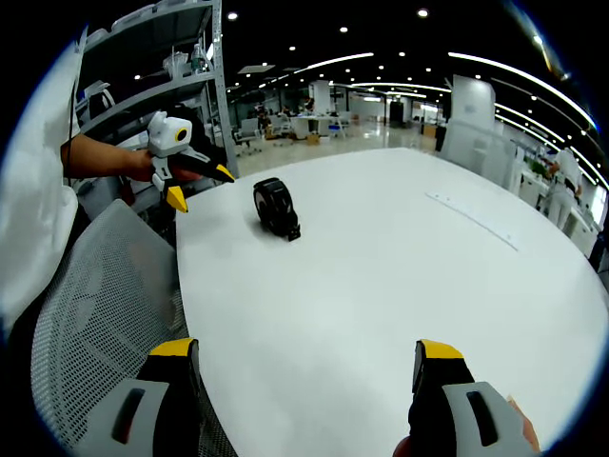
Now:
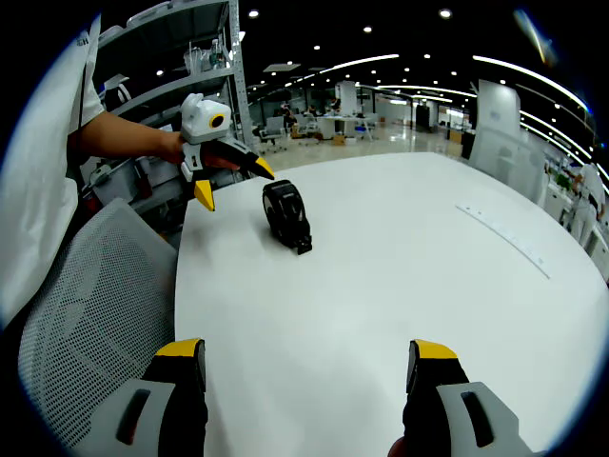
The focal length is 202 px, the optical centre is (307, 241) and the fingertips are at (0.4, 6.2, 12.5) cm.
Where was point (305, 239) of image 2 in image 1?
[294, 228]
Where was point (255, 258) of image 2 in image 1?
[248, 248]
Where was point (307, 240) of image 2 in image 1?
[296, 228]
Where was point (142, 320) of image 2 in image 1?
[149, 315]
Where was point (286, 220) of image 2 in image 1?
[278, 212]
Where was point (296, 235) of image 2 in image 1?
[286, 225]
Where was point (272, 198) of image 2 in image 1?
[264, 193]
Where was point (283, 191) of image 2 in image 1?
[273, 187]
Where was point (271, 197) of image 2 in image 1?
[263, 192]
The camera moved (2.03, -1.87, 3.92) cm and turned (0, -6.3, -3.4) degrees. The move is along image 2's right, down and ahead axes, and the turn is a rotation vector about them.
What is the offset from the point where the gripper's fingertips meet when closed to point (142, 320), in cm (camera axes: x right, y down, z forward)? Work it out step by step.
Match in image 1: (149, 315)
Lens distortion: too large to triangulate
Estimated depth ~ 18.3 cm
Right of the camera ~ -21.7 cm
Down from the camera ~ 10.4 cm
From the fingertips = (right, down, depth) - fingertips = (-21.7, 10.4, 18.3) - (0.4, 6.2, 12.5) = (-22.1, 4.2, 5.8) cm
Would closing now pinch that exact spot? no
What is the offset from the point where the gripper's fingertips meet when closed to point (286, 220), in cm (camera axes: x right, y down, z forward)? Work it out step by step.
Match in image 1: (278, 212)
Lens distortion: small
Without the rotation = (278, 212) rotated by (0, 6.3, 3.4) degrees = (302, 211)
Parallax in x = 302 - 286 = 16 px
Pixels from centre = 302 - 307 = -5 px
Depth = (focal length * move right - pixels from centre * move ahead) / parallax = (202 * 2.03 - (-5) * 3.92) / 16 = (410.06 - (-19.6)) / 16 = 429.66 / 16 = 26.9 cm
Right of the camera = (x - centre x) * depth / focal length = (286 - 307) * 26.9 / 202 = -2.8 cm
Down from the camera = (y - centre y) * depth / focal length = (220 - 241) * 26.9 / 202 = -2.8 cm
From the fingertips = (right, down, depth) - fingertips = (-2.8, -2.8, 26.9) - (0.4, 6.2, 12.5) = (-3.2, -9.0, 14.4) cm
Would closing now pinch that exact spot? no
